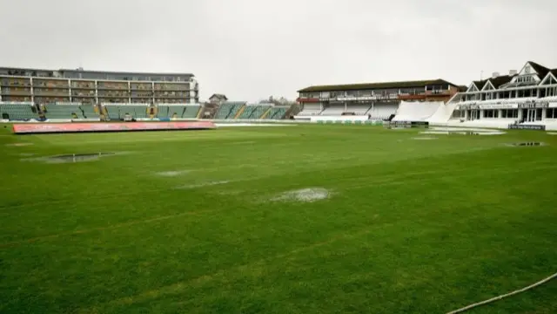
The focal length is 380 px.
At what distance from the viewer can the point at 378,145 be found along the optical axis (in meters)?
27.1

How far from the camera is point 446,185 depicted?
12133 mm

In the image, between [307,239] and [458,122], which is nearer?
[307,239]

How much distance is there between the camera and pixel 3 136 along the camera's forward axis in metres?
38.8

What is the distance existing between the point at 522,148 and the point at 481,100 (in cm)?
5588

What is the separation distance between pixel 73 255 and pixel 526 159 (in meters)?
20.1

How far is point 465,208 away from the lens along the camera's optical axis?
919 cm

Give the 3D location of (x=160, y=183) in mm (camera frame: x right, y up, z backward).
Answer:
(-3975, -895, -12719)

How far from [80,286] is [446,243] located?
5934mm

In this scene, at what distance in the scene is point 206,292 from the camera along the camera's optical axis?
4922 millimetres

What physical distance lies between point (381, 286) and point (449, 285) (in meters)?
0.94

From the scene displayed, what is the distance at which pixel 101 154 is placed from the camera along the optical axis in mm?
21453

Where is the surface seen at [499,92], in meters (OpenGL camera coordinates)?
(41.94, 12.11, -71.44)

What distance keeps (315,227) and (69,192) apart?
7.91 meters

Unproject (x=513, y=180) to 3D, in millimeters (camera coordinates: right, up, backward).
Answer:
(8009, -814, -12836)

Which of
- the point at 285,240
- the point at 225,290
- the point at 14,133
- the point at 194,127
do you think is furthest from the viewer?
the point at 194,127

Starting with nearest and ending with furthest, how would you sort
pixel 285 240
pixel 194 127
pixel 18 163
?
pixel 285 240 < pixel 18 163 < pixel 194 127

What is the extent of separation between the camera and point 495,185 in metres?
12.1

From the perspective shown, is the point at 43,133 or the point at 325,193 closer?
the point at 325,193

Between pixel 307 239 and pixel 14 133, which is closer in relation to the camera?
pixel 307 239

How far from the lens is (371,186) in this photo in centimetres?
1197

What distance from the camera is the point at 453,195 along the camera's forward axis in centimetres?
1062

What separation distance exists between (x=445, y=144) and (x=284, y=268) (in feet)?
81.3
